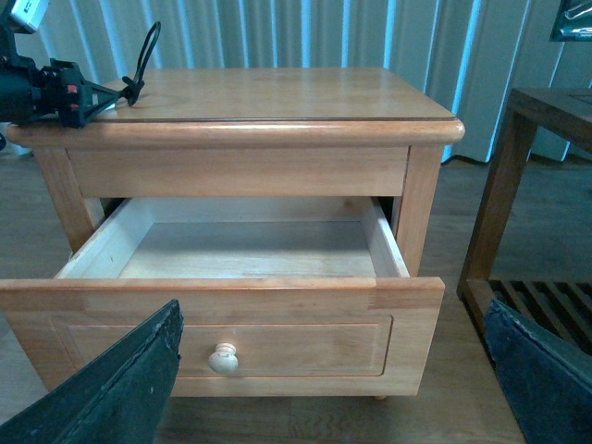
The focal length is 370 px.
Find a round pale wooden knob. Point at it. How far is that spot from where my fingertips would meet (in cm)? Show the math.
Where the fingertips would meet: at (325, 309), depth: about 10.0 cm
Round pale wooden knob: at (223, 360), depth: about 31.3 cm
Forward = object depth - fingertip depth = 31.3 - 10.0 = 21.3 cm
Right of the fingertips: about -7.0 cm
Down from the fingertips: about 9.1 cm
Total distance = sqrt(forward^2 + right^2 + down^2) = sqrt(21.3^2 + (-7.0)^2 + 9.1^2) = 24.2 cm
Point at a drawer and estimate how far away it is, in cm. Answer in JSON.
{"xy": [299, 281], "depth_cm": 30.0}
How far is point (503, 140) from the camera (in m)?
0.658
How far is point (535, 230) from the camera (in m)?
1.115
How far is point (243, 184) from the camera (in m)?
0.414
